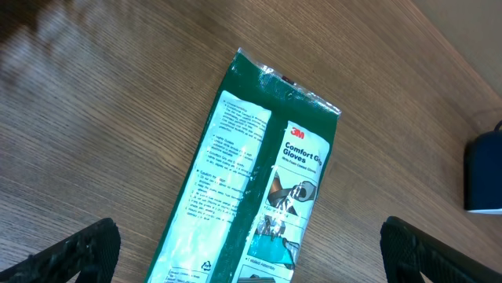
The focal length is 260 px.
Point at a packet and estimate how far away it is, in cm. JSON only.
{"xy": [232, 235], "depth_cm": 22.1}
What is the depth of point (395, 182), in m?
0.32
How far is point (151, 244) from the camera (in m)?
0.21
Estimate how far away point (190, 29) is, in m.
0.24
